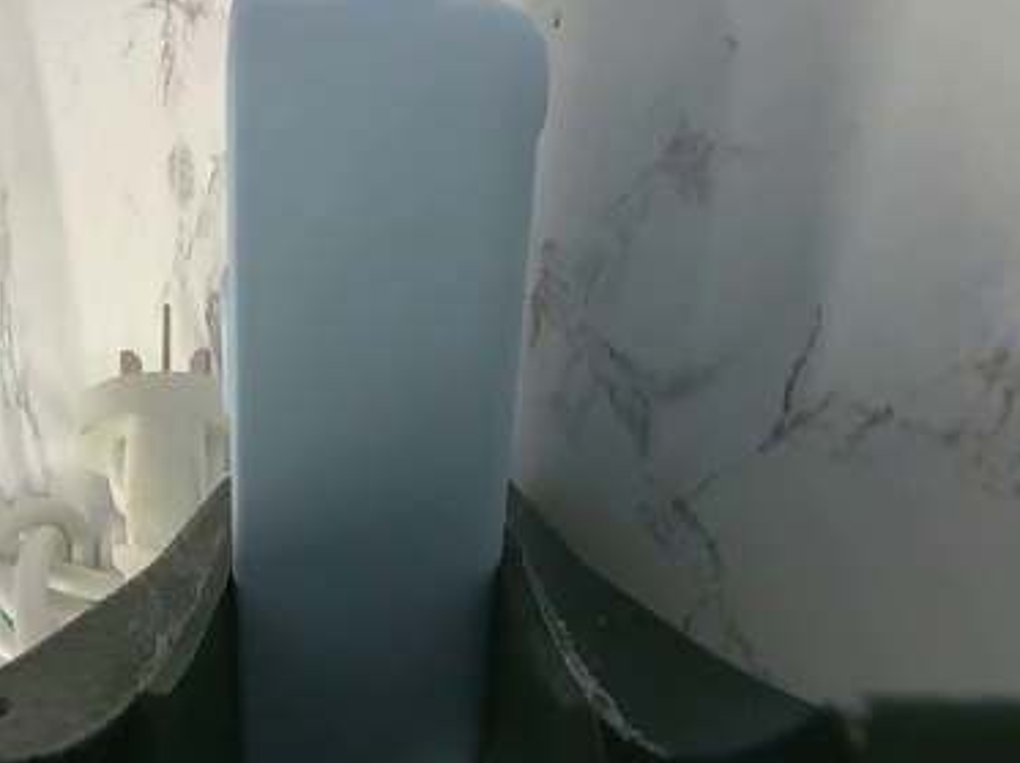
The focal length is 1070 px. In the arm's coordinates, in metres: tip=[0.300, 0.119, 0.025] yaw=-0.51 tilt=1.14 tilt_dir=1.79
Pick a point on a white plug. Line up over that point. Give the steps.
White plug: at (170, 427)
Where the gripper would land: (464, 482)
Gap right in the picture ≈ -0.053 m
Gap up in the picture ≈ 0.002 m
Picture right, in the arm's axes = (cos(yaw), sin(yaw)) = (cos(-0.51), sin(-0.51)) = (0.873, -0.488)
Picture up, in the arm's axes = (-sin(yaw), cos(yaw)) = (0.488, 0.873)
Move = gap right · picture right + gap up · picture up = -0.053 · (0.873, -0.488) + 0.002 · (0.488, 0.873) = (-0.045, 0.028) m
New position = tip + move = (0.300, 0.119) + (-0.045, 0.028) = (0.255, 0.147) m
Distance to move = √((-0.045)² + 0.028²) = 0.053 m
Lined up to begin with (within 0.02 m)? 0.053 ≥ 0.02, so no
